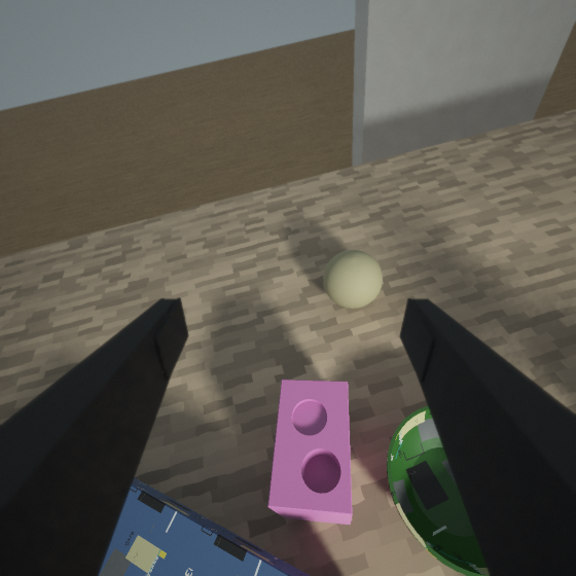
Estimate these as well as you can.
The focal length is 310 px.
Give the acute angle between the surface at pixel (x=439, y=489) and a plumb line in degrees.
Roughly 90 degrees
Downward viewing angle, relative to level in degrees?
Roughly 49 degrees
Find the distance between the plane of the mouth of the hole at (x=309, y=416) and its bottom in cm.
Roughly 0.4 cm
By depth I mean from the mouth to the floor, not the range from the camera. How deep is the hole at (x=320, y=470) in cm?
Roughly 1.7 cm
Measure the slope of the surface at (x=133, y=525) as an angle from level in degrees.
Roughly 0 degrees
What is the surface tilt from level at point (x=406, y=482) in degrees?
Roughly 43 degrees
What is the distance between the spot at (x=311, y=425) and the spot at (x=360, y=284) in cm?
Roughly 15.6 cm
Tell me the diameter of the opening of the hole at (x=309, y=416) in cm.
Roughly 2.6 cm
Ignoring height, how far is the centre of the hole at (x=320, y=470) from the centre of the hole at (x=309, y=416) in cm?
Roughly 3.4 cm
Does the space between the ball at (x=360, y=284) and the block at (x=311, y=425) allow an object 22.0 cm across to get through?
No
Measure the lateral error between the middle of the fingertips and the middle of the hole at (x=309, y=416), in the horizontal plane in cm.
Roughly 1.9 cm
